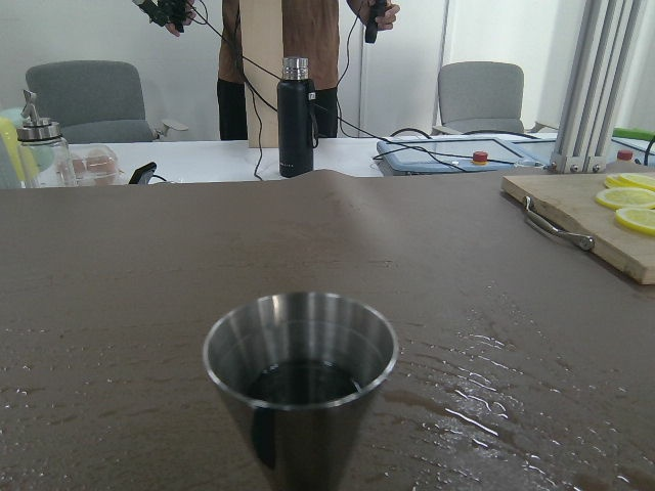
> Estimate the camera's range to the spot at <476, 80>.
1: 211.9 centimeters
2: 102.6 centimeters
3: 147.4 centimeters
1
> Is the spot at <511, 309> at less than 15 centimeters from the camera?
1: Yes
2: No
2
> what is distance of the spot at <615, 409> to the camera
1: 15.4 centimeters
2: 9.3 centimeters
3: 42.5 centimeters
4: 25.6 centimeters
4
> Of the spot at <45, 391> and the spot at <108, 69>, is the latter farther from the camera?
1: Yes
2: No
1
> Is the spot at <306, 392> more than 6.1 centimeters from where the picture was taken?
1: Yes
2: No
1
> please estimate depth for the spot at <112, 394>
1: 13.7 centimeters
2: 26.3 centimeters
2
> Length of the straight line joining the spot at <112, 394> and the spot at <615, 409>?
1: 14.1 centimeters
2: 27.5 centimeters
2
